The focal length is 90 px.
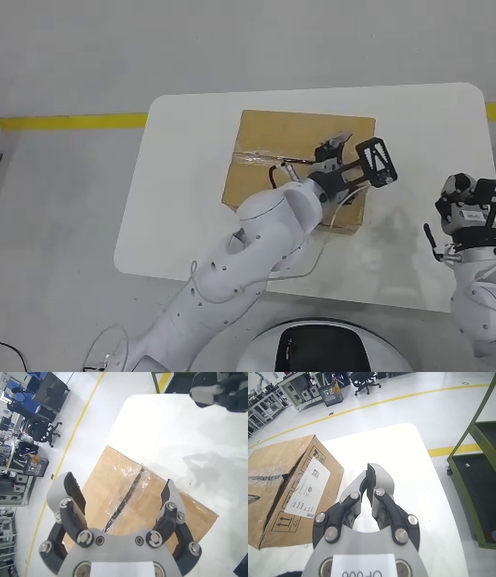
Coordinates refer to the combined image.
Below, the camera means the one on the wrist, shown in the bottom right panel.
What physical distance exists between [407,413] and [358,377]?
1.644m

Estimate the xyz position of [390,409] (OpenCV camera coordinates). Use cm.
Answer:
(38.8, -108.4, 160.3)

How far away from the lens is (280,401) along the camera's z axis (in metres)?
3.700

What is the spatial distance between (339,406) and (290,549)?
107.60 inches

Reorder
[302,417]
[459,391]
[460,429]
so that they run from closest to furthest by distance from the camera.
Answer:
[460,429] → [459,391] → [302,417]

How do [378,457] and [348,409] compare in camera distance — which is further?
[348,409]

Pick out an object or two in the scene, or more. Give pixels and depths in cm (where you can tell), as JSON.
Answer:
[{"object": "cardboard box", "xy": [271, 473], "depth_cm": 19.4}, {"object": "small plate", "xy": [478, 436]}, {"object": "green cart", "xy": [463, 496], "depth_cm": 60.2}, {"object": "white tag", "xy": [362, 566], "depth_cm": 4.6}, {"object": "white shipping label", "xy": [307, 492], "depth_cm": 21.2}]

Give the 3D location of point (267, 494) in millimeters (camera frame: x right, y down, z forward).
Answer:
(-191, 44, 164)

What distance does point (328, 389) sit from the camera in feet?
7.114

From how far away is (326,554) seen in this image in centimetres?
5.0

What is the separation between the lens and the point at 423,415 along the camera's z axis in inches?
51.87

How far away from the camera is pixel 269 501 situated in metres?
0.154

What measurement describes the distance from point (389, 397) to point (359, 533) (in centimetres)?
242.5

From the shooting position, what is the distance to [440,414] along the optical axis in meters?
1.234

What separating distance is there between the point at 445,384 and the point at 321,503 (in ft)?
9.426

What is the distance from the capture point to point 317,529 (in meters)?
0.064

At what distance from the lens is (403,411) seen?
149.0cm

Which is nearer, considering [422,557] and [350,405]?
[422,557]
